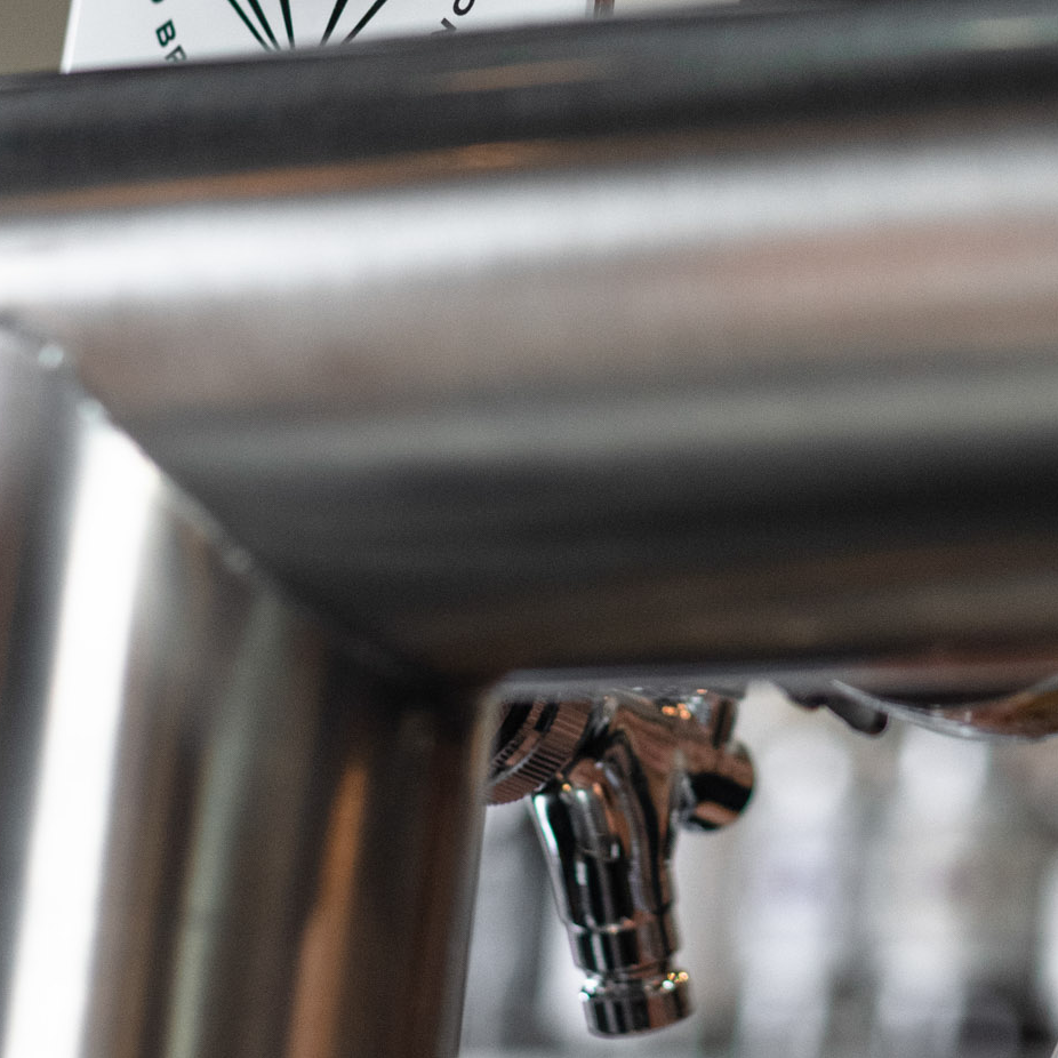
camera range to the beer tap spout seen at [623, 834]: 1003 millimeters
